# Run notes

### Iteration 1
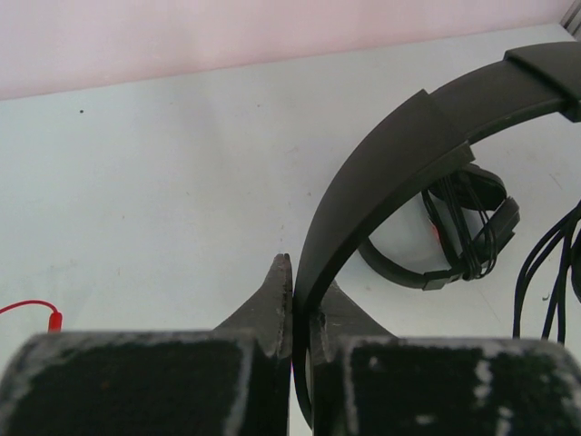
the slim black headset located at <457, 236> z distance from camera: 43.3 centimeters

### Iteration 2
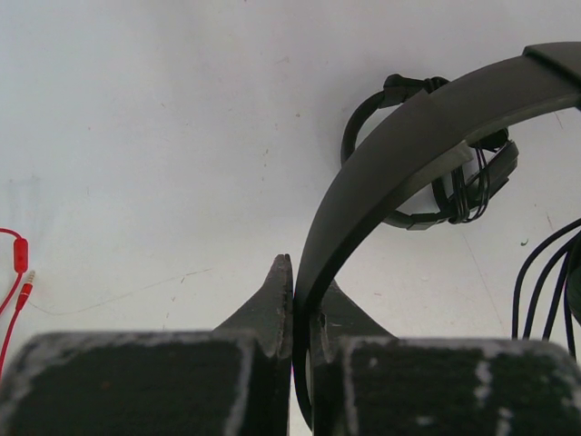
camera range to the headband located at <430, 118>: 7.6 centimeters
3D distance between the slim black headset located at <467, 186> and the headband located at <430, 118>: 33.3 centimeters
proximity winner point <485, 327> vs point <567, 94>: Point <567, 94>
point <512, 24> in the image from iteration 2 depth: 51.1 centimeters
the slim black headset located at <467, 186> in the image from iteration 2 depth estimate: 37.6 centimeters
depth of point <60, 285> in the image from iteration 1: 40.7 centimeters
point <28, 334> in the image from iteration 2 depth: 34.9 centimeters
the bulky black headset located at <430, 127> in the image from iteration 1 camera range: 8.1 centimeters
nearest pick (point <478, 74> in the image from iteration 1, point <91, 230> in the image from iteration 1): Point <478, 74> in the image from iteration 1
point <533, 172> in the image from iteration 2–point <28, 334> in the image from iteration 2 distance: 55.7 centimeters
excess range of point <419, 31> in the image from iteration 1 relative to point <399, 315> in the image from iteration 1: 23.1 centimeters
